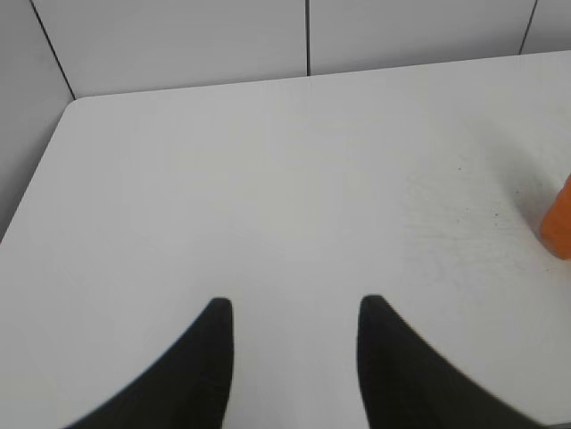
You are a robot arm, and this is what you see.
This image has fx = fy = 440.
(1) Does reaching the bottle located at (557, 224) mean moving the hand left or right?
Solution: Right.
(2) Along the approach axis only, how far from the fingertips to the bottle located at (557, 224)?
Solution: About 30.0 cm.
